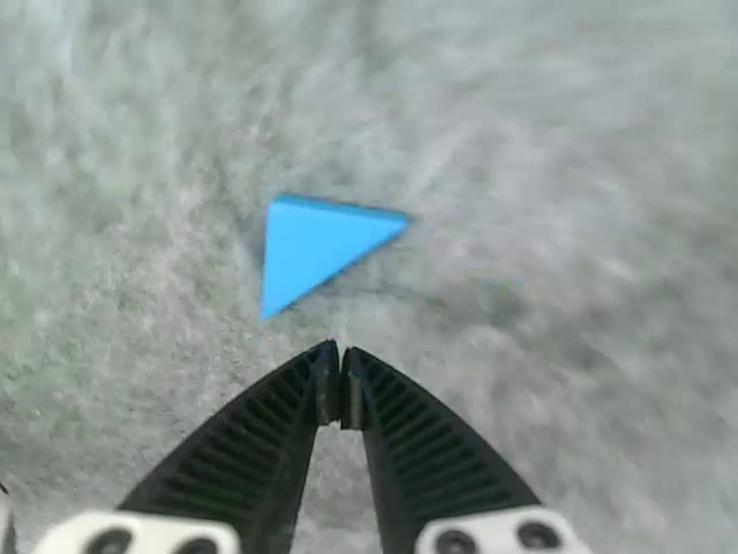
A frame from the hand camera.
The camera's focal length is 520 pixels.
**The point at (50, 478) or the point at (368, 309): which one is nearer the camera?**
The point at (368, 309).

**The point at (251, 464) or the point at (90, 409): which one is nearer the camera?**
The point at (251, 464).

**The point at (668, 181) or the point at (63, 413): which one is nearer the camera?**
The point at (668, 181).

